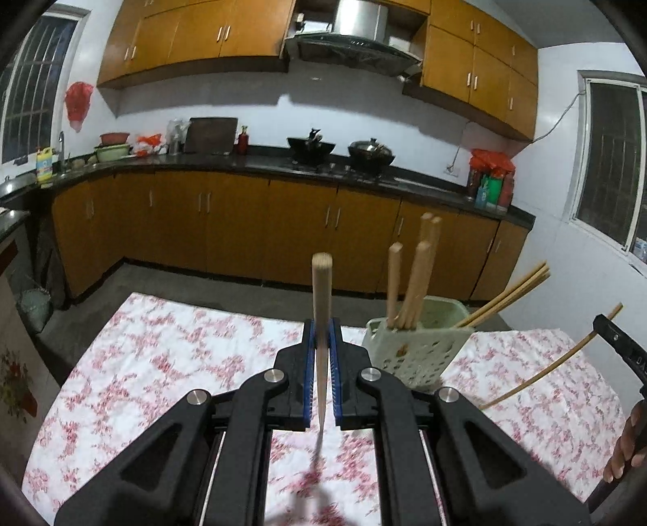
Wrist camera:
est. distance the holder at pixel x=416, y=350 to point x=221, y=224 - 1.38 meters
point x=249, y=58 camera distance - 1.16 meters
sensor-to-point x=403, y=160 distance - 1.80 meters
closest between point x=125, y=323 and the holder at pixel x=416, y=350 - The holder at pixel x=416, y=350
camera proximity point x=326, y=225 vs point x=303, y=454 - Point x=303, y=454
distance from camera to point x=284, y=307 - 1.49 meters
measured distance point x=284, y=307 to point x=403, y=160 - 1.42 meters
range to point x=221, y=224 - 1.40 meters
